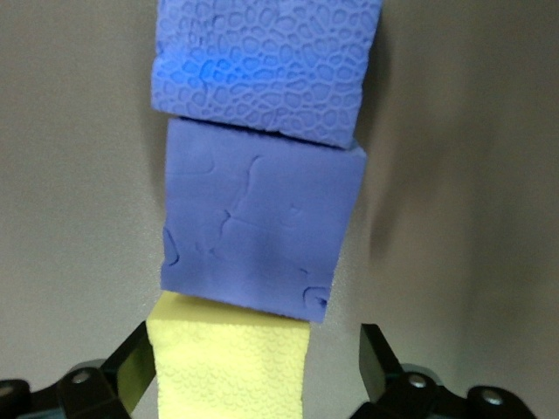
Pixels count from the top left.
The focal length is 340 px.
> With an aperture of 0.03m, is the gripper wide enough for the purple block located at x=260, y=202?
No.
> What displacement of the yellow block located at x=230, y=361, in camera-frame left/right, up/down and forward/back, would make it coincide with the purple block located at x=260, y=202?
Right: 0.013m; up: 0.059m; back: 0.020m.
